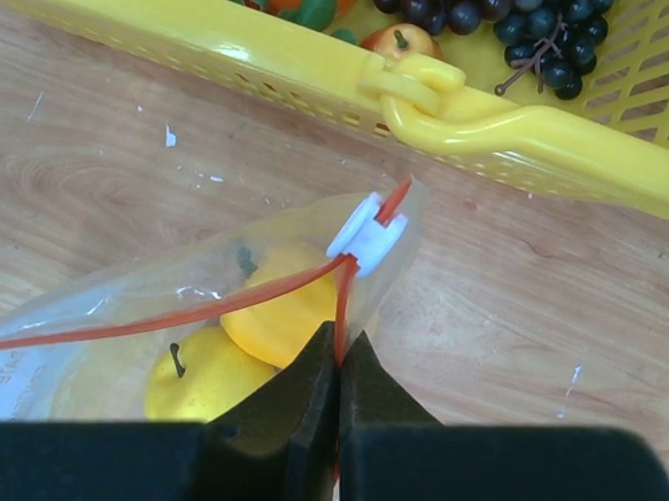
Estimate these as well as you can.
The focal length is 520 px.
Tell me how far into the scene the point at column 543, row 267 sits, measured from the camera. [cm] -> approx. 36.2 centimetres
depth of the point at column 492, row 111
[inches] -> approx. 5.0 inches
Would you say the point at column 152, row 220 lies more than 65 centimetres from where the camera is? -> no
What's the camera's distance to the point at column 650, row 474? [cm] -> approx. 3.0 centimetres
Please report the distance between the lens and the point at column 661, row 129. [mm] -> approx. 245 millimetres
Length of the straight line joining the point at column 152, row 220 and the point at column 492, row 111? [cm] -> approx. 29.2 centimetres
